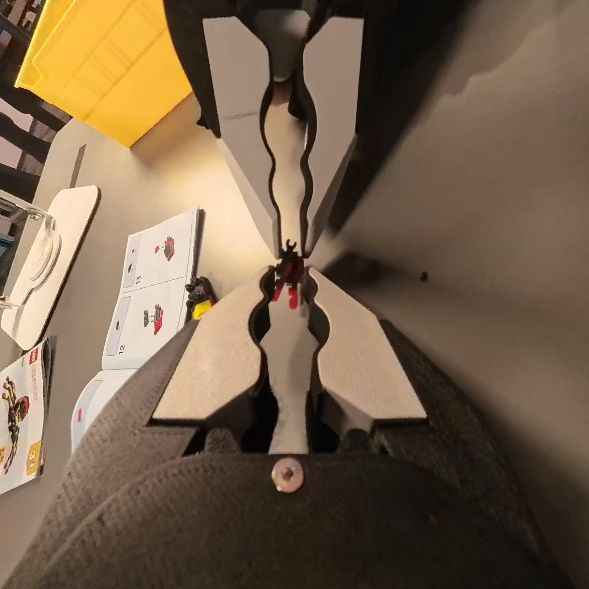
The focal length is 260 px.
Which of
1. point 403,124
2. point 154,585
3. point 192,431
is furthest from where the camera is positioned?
point 403,124

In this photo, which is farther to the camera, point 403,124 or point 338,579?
point 403,124

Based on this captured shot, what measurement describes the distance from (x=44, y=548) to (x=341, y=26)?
6.95 inches

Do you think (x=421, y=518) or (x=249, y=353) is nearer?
(x=421, y=518)

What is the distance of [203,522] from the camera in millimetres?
44

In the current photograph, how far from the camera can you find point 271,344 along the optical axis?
15.8 cm

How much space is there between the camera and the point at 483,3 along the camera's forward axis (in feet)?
0.496

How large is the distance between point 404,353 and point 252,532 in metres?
0.061

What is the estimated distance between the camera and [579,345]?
0.096 m

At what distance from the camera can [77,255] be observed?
0.328 meters

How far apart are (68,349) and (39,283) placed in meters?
0.142

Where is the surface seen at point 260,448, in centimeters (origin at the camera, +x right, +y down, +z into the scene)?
(-1.8, 8.4, 14.2)

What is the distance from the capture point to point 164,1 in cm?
10.0

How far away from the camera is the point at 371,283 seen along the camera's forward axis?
13.9 cm

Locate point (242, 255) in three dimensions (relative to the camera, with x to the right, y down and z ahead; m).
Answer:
(-0.038, -0.028, 0.190)

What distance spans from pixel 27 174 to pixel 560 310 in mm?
3219

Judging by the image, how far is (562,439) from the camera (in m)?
0.092

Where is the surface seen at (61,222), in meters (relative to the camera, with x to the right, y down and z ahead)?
(-0.336, -0.104, 0.375)

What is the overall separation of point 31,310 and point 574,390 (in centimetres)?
51.0

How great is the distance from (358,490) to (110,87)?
39.0 cm

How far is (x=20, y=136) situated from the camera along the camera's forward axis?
1.861 metres

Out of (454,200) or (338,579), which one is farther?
(454,200)

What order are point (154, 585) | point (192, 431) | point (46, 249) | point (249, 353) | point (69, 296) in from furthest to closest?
point (46, 249) → point (69, 296) → point (249, 353) → point (192, 431) → point (154, 585)
